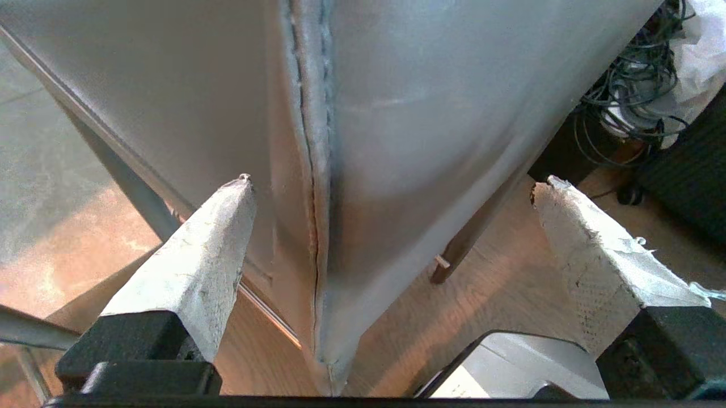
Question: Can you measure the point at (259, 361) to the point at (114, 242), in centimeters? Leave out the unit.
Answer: 41.5

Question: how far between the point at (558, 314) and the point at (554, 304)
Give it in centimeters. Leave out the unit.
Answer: 2.3

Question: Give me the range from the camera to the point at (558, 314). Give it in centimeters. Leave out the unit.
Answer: 85.0

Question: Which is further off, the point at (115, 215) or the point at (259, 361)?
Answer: point at (115, 215)

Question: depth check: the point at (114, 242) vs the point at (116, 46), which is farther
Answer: point at (114, 242)

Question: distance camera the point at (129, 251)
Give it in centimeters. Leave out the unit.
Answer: 78.6

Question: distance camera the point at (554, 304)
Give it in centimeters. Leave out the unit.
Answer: 86.2

